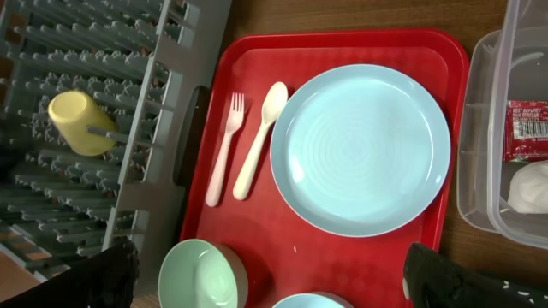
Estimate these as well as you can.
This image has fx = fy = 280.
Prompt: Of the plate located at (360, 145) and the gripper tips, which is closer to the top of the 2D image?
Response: the plate located at (360, 145)

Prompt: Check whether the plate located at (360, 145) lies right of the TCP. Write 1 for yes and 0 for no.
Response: 1

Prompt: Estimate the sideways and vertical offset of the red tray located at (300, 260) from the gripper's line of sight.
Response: 3.2 centimetres right / 17.4 centimetres down

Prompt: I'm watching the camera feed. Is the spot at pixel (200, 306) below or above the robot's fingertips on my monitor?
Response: below

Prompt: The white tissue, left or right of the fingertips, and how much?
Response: 20.4 centimetres right

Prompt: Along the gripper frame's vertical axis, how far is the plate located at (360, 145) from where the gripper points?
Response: 4.7 centimetres down

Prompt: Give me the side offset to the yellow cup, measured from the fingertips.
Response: 28.3 centimetres left

